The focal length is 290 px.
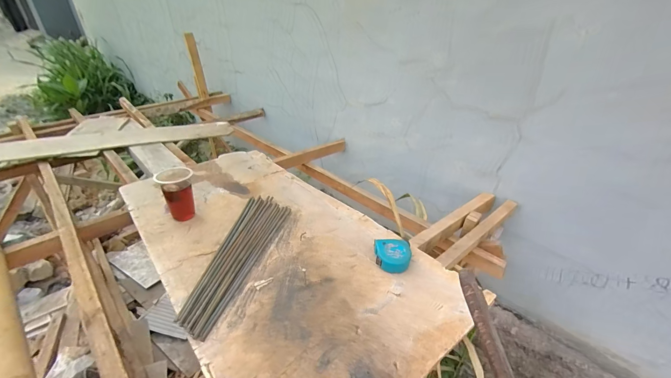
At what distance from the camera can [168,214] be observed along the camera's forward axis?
0.824 meters

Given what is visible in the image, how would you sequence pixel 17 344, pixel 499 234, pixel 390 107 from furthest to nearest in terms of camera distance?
1. pixel 390 107
2. pixel 499 234
3. pixel 17 344

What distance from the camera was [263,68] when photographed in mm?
1932

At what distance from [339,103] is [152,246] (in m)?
1.128

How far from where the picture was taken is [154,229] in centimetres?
77.4

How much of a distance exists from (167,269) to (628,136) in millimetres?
1245

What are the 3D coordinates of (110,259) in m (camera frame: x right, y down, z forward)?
(-1.564, 0.488, 2.040)

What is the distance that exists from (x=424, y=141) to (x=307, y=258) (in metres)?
0.822

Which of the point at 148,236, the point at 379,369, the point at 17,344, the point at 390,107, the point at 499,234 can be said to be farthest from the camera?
the point at 390,107

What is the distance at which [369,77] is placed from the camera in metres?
1.346

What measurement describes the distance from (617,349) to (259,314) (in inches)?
49.56

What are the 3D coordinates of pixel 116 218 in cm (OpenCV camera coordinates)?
(-72.5, 9.7, 97.3)

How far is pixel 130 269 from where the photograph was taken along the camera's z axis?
75.88 inches

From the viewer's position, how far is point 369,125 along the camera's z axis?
143.7 centimetres

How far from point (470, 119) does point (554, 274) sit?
0.653 metres

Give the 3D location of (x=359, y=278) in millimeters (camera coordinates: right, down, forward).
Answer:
(52, 195, 640)

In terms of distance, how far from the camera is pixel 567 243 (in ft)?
3.355

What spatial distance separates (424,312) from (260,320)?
12.36 inches

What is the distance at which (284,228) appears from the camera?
2.576 feet

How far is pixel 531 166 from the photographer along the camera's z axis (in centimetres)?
101.0

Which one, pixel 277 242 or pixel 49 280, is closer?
pixel 277 242

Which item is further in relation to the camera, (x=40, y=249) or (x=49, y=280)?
(x=49, y=280)

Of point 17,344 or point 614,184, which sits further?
point 614,184
